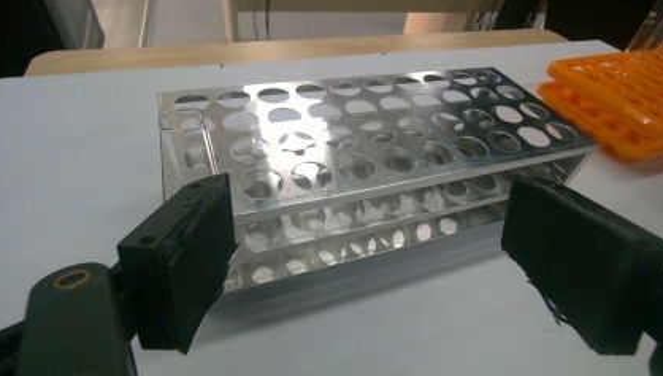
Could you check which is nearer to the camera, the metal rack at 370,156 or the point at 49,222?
The metal rack at 370,156.
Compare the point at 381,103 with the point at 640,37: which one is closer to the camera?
The point at 381,103.
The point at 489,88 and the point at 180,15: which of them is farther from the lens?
The point at 180,15.
